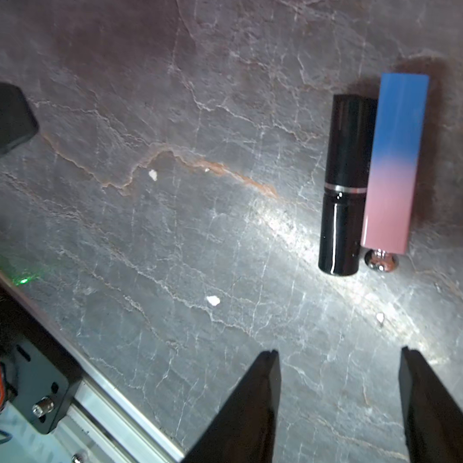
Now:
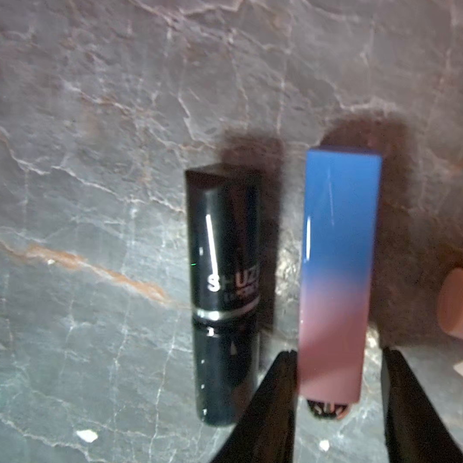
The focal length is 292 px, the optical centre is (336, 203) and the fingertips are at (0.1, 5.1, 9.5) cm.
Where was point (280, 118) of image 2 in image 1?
[361, 66]
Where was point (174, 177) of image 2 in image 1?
[290, 109]
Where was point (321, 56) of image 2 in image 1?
[390, 24]
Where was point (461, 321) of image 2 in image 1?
out of view
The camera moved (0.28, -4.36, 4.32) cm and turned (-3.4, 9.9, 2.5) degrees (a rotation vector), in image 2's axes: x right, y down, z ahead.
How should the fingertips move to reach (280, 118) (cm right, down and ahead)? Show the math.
Same point in image 1: (361, 66)
Lens distortion: small, but non-square pixels can throw off triangulation
Depth ≈ 8.9 cm
Right of the camera ≈ -1.7 cm
Down from the camera ≈ -2.4 cm
Offset = (right, down, depth) - fingertips = (-1.7, -2.4, 8.9) - (0.1, 5.1, 9.5) = (-1.8, -7.5, -0.6) cm
Between the fingers? no
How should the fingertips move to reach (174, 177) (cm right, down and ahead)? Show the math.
Same point in image 1: (290, 109)
Lens distortion: small, but non-square pixels can throw off triangulation
Depth ≈ 9.6 cm
Right of the camera = (x - centre x) · depth / focal length = (174 - 336) · 9.6 / 292 = -5.3 cm
Down from the camera = (y - centre y) · depth / focal length = (177 - 203) · 9.6 / 292 = -0.9 cm
Offset = (right, down, depth) - fingertips = (-5.3, -0.9, 9.6) - (0.1, 5.1, 9.5) = (-5.4, -6.0, 0.1) cm
Between the fingers? no
